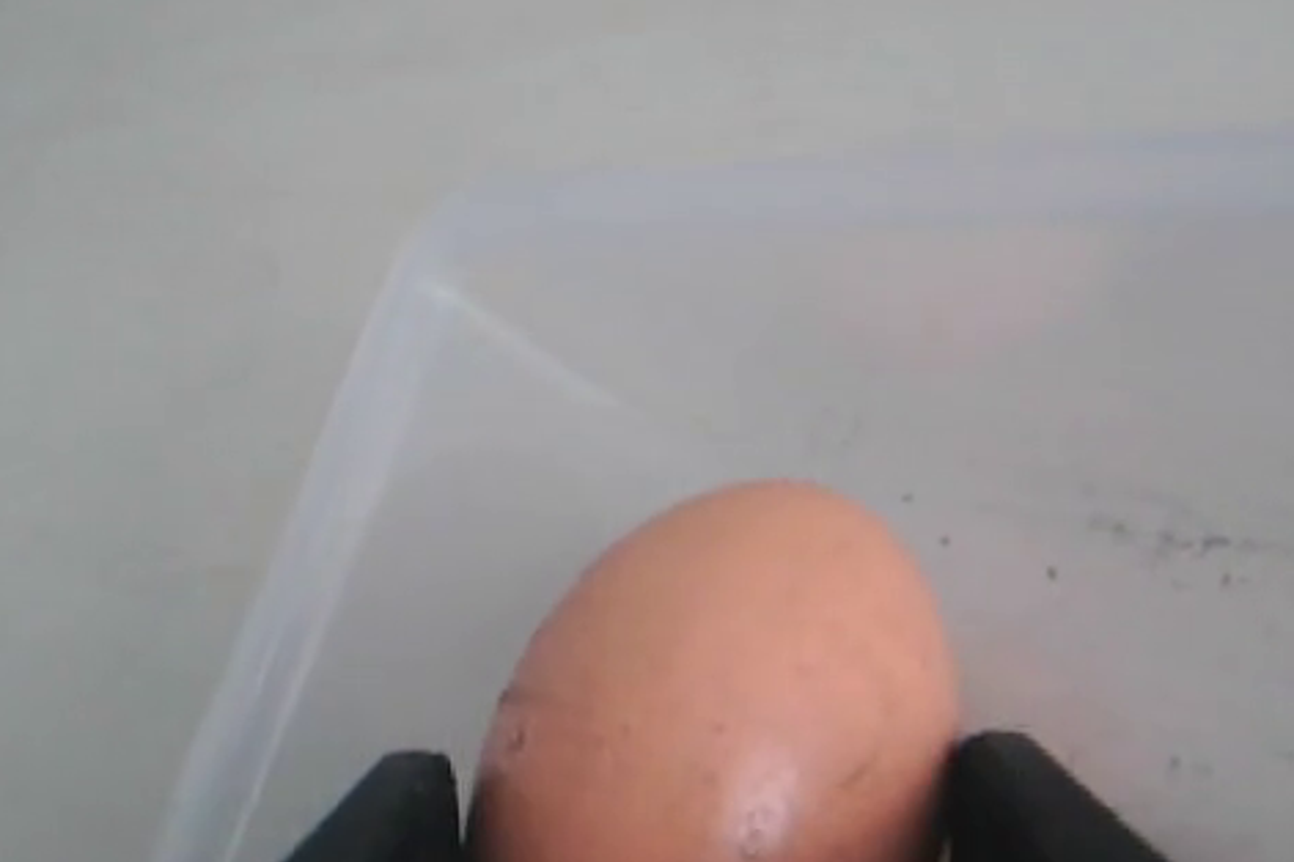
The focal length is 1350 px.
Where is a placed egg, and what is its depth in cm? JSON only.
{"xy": [704, 811], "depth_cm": 9.7}
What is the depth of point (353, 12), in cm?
28.4
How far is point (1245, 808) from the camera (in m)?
0.120
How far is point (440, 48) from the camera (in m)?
0.257
